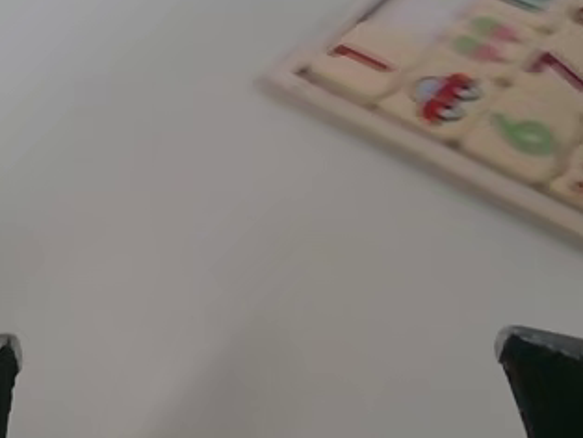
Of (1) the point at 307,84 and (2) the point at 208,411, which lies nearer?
(2) the point at 208,411

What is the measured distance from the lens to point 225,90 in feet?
0.730

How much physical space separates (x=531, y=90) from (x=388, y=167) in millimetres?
55

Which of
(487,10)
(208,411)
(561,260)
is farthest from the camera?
(487,10)

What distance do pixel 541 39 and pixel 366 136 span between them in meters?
0.073

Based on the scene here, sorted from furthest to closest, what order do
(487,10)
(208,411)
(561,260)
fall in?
1. (487,10)
2. (561,260)
3. (208,411)

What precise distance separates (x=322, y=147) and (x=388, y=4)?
0.071 meters

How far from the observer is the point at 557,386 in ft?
0.303

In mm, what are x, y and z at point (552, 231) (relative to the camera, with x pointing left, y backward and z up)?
(-67, -202, -4)

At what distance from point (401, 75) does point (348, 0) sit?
0.042 m

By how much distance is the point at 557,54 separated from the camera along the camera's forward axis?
9.59 inches

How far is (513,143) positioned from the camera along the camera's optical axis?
216mm

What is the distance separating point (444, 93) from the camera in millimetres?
227

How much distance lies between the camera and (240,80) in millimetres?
226

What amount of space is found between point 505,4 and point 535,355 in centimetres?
18.8

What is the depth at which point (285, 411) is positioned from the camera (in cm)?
15.7

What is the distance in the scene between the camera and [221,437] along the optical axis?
151 millimetres

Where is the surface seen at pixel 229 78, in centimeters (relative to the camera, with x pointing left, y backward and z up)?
(1.9, -22.6, 4.2)

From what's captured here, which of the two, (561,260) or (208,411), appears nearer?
(208,411)

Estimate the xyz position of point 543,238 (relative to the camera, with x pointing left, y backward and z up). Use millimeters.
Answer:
(-64, -200, -5)

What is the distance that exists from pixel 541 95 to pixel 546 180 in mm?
34

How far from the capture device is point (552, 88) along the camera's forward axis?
233 mm
